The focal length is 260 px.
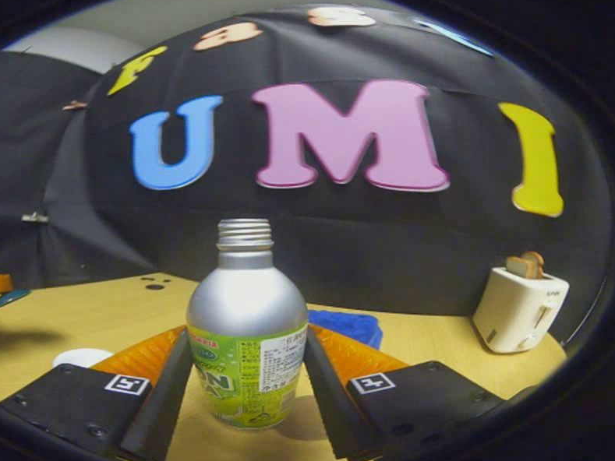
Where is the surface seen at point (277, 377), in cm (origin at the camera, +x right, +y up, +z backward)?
(-1.1, -8.8, -11.0)

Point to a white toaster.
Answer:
(518,310)

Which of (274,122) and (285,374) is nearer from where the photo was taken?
(285,374)

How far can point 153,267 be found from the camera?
631 mm

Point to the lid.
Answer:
(12,298)

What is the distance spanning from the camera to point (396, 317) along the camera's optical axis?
20.52 inches

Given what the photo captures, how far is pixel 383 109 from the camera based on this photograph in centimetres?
47.1

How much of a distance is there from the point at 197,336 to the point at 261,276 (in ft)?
0.158

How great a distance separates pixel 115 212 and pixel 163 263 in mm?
246

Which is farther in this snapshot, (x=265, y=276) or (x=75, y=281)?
(x=75, y=281)

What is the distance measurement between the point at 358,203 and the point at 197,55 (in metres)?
0.679

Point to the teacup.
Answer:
(82, 357)

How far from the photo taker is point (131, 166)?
1.917 ft

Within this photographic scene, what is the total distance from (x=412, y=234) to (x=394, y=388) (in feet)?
1.560

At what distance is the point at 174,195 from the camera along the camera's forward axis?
59.0cm

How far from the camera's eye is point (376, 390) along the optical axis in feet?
0.243

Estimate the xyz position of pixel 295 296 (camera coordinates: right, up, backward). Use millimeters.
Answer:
(-5, -39, -125)

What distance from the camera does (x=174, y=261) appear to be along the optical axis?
0.624 metres

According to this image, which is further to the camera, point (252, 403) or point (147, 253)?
point (147, 253)

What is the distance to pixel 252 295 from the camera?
11.1 cm

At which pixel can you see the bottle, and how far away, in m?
[248,331], 0.102 m
